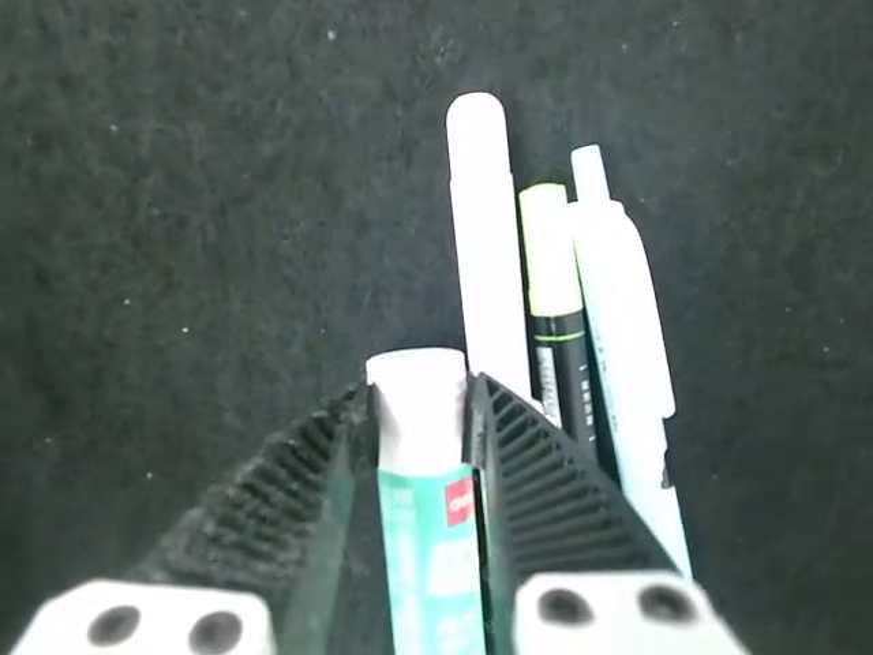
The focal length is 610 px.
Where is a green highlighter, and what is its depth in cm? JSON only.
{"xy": [553, 273], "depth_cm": 12.7}
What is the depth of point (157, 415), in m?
0.135
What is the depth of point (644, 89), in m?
0.126
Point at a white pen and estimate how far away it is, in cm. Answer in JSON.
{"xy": [610, 253], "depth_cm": 12.6}
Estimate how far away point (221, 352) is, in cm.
13.3
